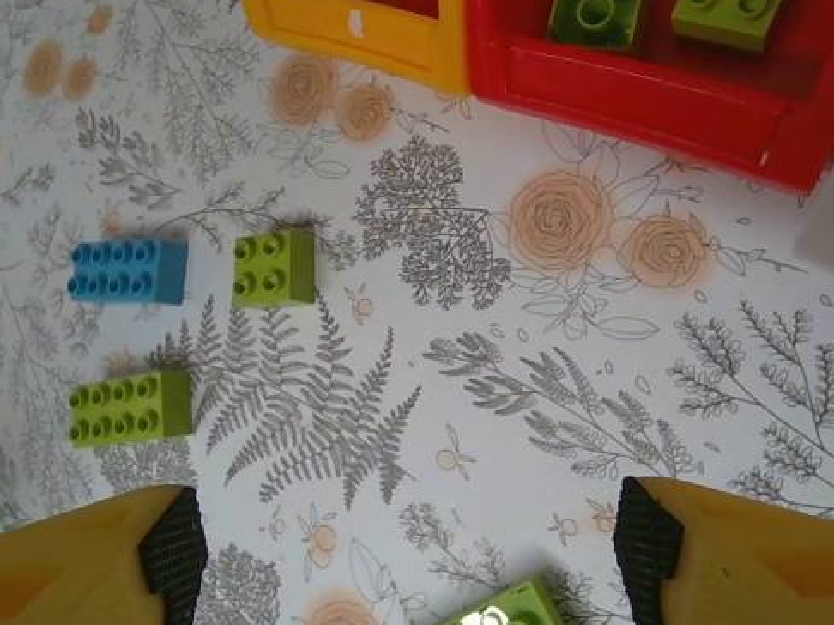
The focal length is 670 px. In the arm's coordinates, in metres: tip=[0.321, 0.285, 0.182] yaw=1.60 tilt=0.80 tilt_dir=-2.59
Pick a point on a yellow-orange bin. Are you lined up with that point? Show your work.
Yellow-orange bin: pixel (306, 4)
Where the gripper would land if lowered straight down: (621, 451)
Error right in the image ≈ -0.105 m
Error up in the image ≈ 0.183 m
Image right, in the arm's axes = (cos(yaw), sin(yaw)) = (cos(1.60), sin(1.60)) = (-0.029, 1.000)
Image up, in the arm's axes = (-sin(yaw), cos(yaw)) = (-1.000, -0.029)
Move = error right * image right + error up * image up = -0.105 * (-0.029, 1.000) + 0.183 * (-1.000, -0.029) = (-0.180, -0.110) m
Target = tip + move = (0.321, 0.285) + (-0.180, -0.110) = (0.141, 0.175) m
Length of the move = sqrt((-0.180)^2 + (-0.110)^2) = 0.211 m
Lined up (within 0.02 m)? 0.211 >= 0.02, so no
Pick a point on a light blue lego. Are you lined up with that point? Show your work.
Light blue lego: pixel (119, 270)
Where the gripper would land if lowered straight down: (621, 451)
Error right in the image ≈ -0.238 m
Error up in the image ≈ 0.088 m
Image right, in the arm's axes = (cos(yaw), sin(yaw)) = (cos(1.60), sin(1.60)) = (-0.029, 1.000)
Image up, in the arm's axes = (-sin(yaw), cos(yaw)) = (-1.000, -0.029)
Move = error right * image right + error up * image up = -0.238 * (-0.029, 1.000) + 0.088 * (-1.000, -0.029) = (-0.081, -0.241) m
Target = tip + move = (0.321, 0.285) + (-0.081, -0.241) = (0.240, 0.044) m
Length of the move = sqrt((-0.081)^2 + (-0.241)^2) = 0.254 m
Lined up (within 0.02 m)? 0.254 >= 0.02, so no
